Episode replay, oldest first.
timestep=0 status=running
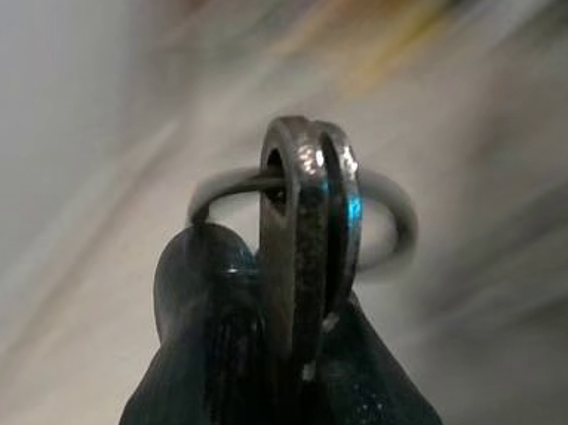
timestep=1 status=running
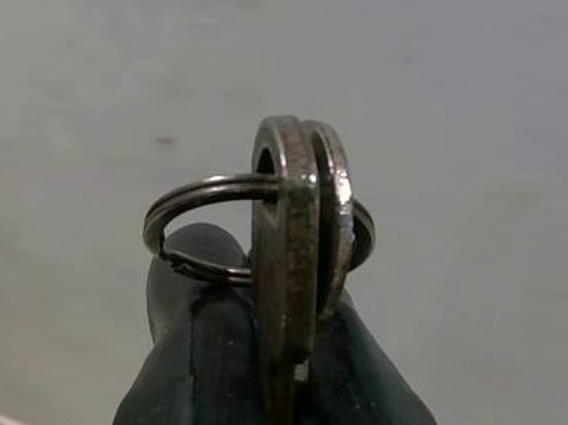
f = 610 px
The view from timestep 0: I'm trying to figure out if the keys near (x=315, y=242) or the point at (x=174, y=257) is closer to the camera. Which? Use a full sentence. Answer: From the camera's viewpoint, the closer of the keys near (x=315, y=242) and the point at (x=174, y=257) is the keys near (x=315, y=242).
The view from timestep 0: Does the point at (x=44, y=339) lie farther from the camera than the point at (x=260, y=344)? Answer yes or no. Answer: yes
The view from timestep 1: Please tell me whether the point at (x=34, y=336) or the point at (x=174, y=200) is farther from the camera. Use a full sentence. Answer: Comparing the point at (x=34, y=336) with the point at (x=174, y=200), the object at greater depth is the point at (x=34, y=336).
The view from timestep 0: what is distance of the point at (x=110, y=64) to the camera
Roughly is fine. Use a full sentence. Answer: The camera's distance to the point at (x=110, y=64) comes out to 85cm.
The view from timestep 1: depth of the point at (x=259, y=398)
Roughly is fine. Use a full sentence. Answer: The estimated depth of the point at (x=259, y=398) from the camera is 6cm.
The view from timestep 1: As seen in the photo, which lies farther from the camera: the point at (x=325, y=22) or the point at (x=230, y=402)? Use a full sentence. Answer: Comparing the point at (x=230, y=402) and the point at (x=325, y=22), the more distant object is the point at (x=325, y=22).
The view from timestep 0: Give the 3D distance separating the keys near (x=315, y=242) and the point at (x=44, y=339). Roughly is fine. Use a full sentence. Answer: The actual distance between the keys near (x=315, y=242) and the point at (x=44, y=339) is close to 90cm.
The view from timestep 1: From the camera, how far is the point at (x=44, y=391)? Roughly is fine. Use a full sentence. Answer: From where the picture was taken, the point at (x=44, y=391) is about 80cm away.
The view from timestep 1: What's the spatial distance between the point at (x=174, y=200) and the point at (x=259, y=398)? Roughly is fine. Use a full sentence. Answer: The straight-line distance between the point at (x=174, y=200) and the point at (x=259, y=398) is 3cm.
